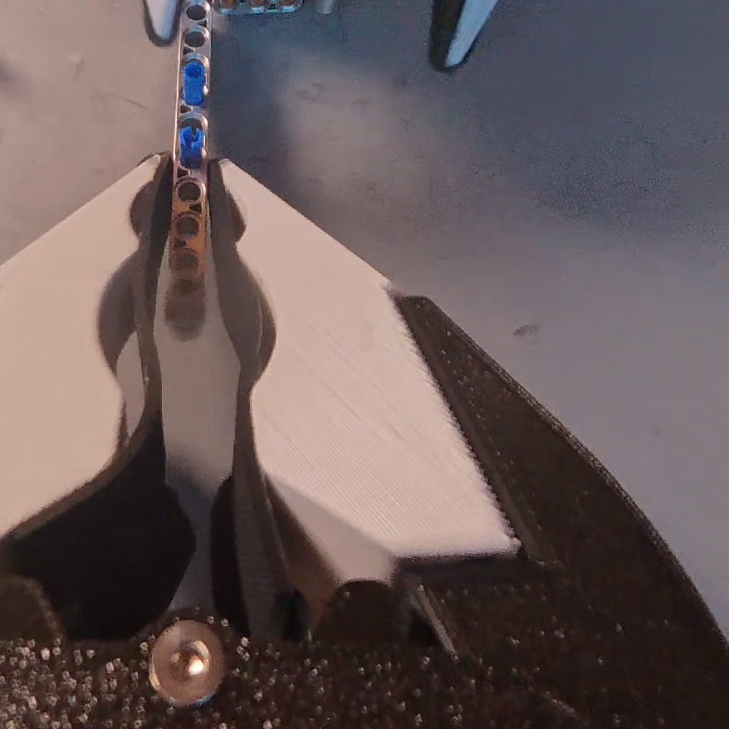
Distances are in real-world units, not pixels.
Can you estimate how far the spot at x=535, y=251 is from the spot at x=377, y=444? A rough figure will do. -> Looks like 11cm.
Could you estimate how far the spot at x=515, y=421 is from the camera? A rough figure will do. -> Close to 9cm.
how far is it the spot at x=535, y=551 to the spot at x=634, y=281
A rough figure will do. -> 12cm
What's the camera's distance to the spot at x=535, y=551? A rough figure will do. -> The camera is 7cm from the spot at x=535, y=551.
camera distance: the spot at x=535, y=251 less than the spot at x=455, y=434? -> no
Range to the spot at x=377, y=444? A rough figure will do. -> 8cm or so.
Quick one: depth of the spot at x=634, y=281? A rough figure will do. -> Estimated at 18cm.
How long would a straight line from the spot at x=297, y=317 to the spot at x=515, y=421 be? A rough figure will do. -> 3cm or so.
